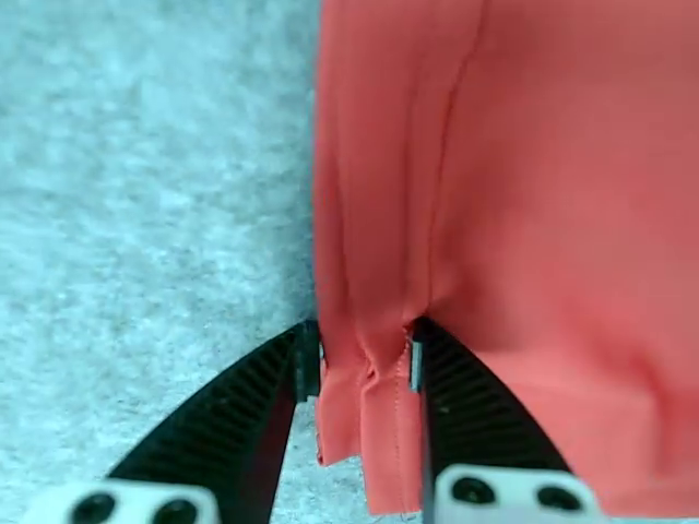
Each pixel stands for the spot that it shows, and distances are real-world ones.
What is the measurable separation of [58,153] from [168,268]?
1.20 inches

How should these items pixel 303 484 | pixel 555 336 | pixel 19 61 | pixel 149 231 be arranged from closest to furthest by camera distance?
1. pixel 19 61
2. pixel 149 231
3. pixel 555 336
4. pixel 303 484

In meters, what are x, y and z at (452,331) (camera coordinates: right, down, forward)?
(0.029, 0.018, 0.122)

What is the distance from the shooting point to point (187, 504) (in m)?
0.07

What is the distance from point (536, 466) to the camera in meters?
0.08

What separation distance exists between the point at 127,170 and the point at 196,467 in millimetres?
53

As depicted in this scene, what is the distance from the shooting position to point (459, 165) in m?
0.09

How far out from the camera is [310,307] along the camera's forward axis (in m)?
0.12

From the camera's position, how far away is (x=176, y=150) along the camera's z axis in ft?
0.29

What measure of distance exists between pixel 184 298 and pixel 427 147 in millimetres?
62

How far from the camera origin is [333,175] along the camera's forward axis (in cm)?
9.1

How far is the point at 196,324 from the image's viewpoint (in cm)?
11.7

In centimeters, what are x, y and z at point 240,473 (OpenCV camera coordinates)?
(-1.6, 3.6, 8.3)

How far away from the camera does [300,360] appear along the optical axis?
0.12 m

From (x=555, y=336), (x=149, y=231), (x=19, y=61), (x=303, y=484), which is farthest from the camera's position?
(x=303, y=484)

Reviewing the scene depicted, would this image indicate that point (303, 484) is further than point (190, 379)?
Yes

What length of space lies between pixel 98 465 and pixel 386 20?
0.15 m

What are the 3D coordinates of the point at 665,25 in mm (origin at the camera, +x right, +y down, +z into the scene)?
(51, -36, 77)

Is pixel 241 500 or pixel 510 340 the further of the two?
pixel 510 340

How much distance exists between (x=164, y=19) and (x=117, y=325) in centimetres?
7.0

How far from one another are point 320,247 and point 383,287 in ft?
0.06

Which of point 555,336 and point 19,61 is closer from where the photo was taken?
point 19,61

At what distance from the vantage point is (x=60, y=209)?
0.305 feet
